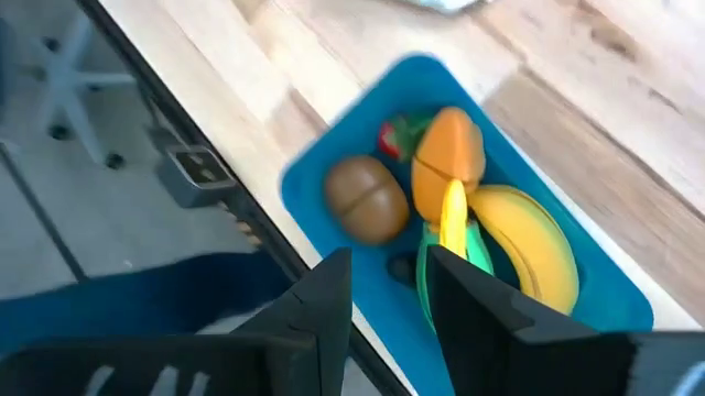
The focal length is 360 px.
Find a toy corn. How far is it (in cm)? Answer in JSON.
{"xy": [452, 215], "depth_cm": 20.6}
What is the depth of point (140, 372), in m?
0.036
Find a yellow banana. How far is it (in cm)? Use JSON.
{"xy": [534, 248], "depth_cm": 21.1}
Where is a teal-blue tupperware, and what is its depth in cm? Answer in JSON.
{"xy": [331, 165], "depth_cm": 23.8}
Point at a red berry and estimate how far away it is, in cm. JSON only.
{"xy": [388, 138], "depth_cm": 23.0}
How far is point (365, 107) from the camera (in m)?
0.213
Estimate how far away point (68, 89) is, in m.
1.516
